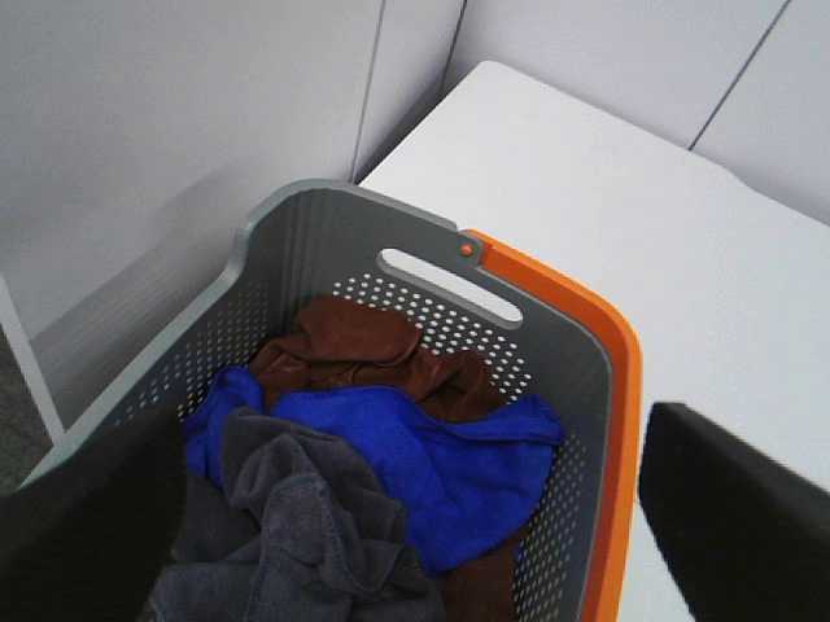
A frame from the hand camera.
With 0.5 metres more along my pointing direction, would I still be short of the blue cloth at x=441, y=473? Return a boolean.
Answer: False
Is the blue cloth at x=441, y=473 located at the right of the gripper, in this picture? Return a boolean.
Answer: True
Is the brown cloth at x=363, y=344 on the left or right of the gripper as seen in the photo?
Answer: Left
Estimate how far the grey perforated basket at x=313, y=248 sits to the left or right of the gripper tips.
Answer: Left 2.7 inches
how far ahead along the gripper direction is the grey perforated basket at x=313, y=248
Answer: 14.0 inches
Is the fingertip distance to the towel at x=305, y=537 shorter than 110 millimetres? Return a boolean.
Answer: False
